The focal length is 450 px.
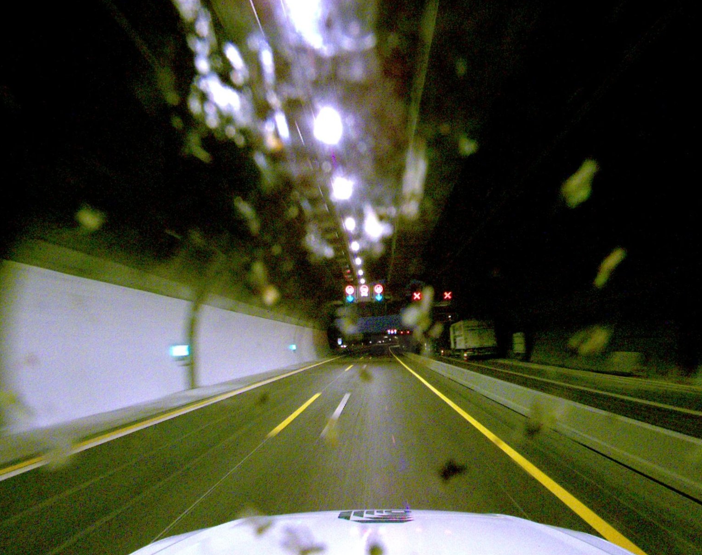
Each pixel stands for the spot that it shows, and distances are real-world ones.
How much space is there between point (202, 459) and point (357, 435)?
2454 mm

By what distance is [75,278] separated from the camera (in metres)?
9.67

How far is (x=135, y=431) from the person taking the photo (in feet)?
25.9

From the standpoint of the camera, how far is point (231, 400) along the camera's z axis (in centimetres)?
1236

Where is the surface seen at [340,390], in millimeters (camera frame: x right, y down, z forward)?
(-347, 3637, 14194)

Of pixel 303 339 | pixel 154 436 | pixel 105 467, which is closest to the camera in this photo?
pixel 105 467

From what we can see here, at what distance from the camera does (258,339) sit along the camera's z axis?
24.5 meters

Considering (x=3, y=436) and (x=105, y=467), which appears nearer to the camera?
(x=105, y=467)

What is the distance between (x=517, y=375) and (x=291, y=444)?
49.0ft

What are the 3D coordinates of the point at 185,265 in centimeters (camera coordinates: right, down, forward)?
(-501, -29, 1396)

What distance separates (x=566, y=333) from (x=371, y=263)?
16.5 m

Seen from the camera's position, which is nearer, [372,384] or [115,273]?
[115,273]

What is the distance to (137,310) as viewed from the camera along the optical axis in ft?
40.0

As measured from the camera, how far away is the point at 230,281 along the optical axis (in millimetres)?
18012

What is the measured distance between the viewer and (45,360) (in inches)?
349

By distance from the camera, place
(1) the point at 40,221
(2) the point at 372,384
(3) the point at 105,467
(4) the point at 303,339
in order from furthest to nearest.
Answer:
1. (4) the point at 303,339
2. (2) the point at 372,384
3. (1) the point at 40,221
4. (3) the point at 105,467

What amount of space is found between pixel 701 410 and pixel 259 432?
8.89 m

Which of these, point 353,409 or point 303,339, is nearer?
point 353,409

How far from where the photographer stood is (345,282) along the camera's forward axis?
39.6m

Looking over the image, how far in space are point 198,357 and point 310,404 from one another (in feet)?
22.4

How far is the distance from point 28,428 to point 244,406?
445 centimetres

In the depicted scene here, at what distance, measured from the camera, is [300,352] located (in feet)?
121

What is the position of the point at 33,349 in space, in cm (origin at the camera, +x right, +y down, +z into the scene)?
(-600, 137, 859)
